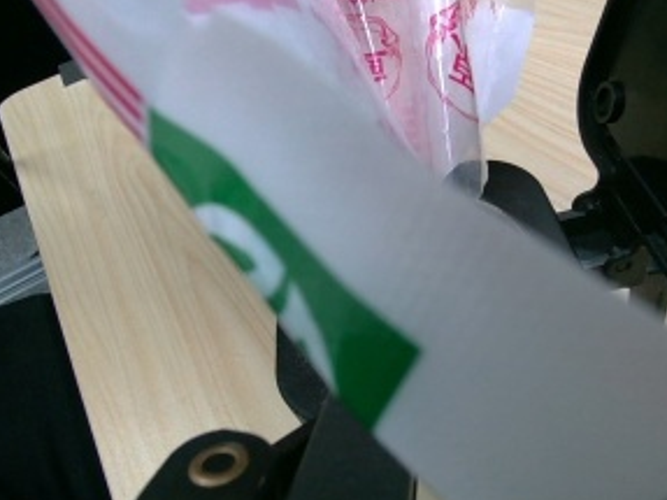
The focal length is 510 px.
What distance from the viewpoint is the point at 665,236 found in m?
0.098

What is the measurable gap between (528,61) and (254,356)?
0.254 m

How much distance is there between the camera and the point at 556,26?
34.0 cm

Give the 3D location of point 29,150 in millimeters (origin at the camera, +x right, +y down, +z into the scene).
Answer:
(-216, -71, 385)

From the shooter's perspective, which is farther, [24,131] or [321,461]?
[24,131]

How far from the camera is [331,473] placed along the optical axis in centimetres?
6.2

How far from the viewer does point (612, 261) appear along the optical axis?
105 mm

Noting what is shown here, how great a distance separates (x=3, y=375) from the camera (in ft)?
1.109

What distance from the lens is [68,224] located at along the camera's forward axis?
12.39 inches

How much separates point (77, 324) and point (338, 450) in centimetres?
22.8

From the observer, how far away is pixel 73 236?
0.306 metres

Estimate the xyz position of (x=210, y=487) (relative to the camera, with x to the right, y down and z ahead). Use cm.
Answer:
(-1.5, 2.8, 6.2)

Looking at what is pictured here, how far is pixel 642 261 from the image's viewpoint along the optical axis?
10.7cm

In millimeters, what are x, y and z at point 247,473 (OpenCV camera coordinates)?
(-10, 28, 63)

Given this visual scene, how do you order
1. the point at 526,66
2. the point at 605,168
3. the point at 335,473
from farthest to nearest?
the point at 526,66 > the point at 605,168 > the point at 335,473

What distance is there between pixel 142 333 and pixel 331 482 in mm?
203

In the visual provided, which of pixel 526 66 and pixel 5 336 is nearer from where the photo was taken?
pixel 526 66

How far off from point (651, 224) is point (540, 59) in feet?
0.834

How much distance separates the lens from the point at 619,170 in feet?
0.378

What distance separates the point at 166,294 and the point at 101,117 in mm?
203

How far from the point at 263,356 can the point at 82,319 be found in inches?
4.01

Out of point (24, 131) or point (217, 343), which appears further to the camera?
point (24, 131)

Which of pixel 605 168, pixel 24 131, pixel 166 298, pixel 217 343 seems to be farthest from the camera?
pixel 24 131
